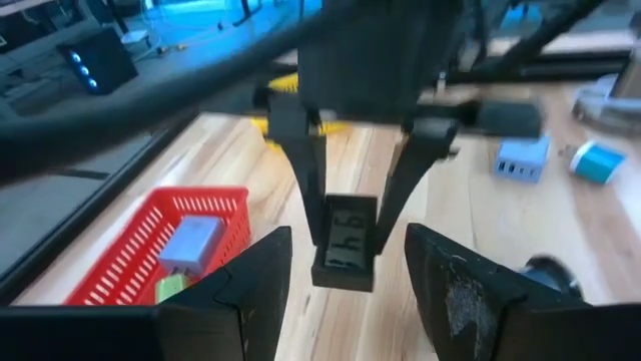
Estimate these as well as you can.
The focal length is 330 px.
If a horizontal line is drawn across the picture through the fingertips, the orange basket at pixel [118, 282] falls below it.
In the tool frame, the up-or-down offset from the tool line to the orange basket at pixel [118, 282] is 12.8 cm down.
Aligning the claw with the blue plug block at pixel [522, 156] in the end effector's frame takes 19.7 cm right and 3.3 cm down.
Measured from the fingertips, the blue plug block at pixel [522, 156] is 30.5 cm away.
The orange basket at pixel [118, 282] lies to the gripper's left.
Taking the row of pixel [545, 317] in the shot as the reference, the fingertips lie above it.
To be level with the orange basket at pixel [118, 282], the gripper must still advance 14.7 cm.
